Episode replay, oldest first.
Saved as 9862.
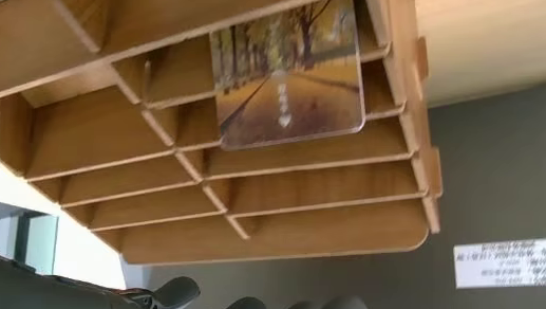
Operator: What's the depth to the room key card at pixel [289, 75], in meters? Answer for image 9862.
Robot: I'd say 0.182 meters.
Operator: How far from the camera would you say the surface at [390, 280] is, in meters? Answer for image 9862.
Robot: Looks like 0.323 meters.
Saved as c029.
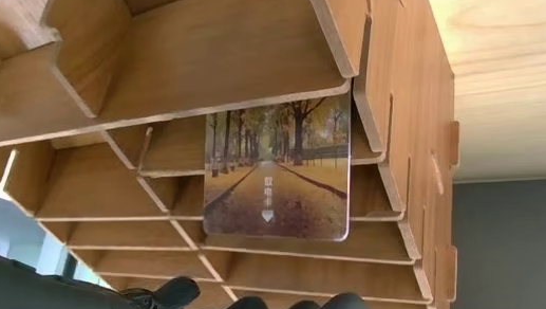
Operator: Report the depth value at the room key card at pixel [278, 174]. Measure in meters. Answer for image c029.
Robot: It's roughly 0.164 meters from the lens.
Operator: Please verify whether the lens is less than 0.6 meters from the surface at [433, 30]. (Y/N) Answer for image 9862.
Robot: Y
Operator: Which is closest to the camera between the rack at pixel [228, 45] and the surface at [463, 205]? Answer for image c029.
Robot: Should be the rack at pixel [228, 45].
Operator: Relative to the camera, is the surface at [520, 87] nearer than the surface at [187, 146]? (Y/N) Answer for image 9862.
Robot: N
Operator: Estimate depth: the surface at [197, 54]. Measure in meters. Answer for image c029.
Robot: That's 0.174 meters.
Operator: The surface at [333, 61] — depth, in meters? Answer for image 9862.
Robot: The camera is 0.175 meters from the surface at [333, 61].
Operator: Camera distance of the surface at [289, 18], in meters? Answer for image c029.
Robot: The surface at [289, 18] sits about 0.160 meters away.
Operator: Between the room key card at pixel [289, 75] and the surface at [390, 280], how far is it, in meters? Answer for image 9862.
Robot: Somewhere around 0.201 meters.
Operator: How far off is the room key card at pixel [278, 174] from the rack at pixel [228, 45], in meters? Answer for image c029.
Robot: Somewhere around 0.050 meters.
